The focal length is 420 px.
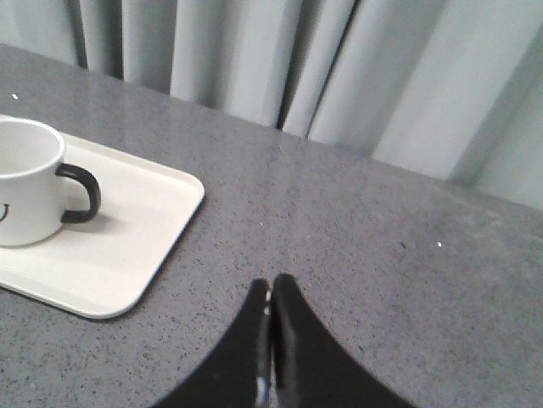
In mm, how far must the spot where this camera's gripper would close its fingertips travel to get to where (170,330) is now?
276

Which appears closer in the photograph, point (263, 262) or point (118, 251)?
point (118, 251)

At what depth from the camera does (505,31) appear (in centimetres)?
54.0

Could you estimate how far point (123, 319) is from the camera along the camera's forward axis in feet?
1.19

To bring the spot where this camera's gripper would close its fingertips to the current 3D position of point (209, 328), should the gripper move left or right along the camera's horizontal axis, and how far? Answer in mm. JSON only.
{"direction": "left", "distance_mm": 56}

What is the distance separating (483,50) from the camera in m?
0.56

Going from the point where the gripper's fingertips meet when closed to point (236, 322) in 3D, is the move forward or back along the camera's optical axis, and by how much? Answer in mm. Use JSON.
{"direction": "back", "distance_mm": 28}

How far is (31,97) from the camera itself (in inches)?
23.96

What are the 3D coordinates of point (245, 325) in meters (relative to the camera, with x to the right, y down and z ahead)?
(-0.005, 0.027, 0.086)

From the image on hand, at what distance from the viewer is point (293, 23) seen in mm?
596

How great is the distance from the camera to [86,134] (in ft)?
1.85

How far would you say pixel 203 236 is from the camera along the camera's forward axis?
461 mm

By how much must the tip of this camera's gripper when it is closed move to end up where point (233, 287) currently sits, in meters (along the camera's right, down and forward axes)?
(-0.038, 0.060, 0.298)

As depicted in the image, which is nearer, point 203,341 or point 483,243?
point 203,341

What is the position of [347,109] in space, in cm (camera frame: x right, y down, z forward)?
(12.1, -13.1, 64.7)

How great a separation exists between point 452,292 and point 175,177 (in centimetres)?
35.3

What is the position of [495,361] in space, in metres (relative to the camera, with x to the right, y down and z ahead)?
(0.220, 0.162, 0.410)

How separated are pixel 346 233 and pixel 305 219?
0.05 meters

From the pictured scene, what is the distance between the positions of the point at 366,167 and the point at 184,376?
1.409ft

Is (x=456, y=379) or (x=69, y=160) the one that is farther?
(x=69, y=160)

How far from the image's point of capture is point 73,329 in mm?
347

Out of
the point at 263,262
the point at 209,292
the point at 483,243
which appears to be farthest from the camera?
the point at 483,243

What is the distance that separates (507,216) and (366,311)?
33.6 centimetres

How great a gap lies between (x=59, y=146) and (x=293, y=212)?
27.1 centimetres

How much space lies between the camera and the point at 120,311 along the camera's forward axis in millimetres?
354

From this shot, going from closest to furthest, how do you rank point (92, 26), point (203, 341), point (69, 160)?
1. point (203, 341)
2. point (69, 160)
3. point (92, 26)

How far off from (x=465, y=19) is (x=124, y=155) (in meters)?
0.48
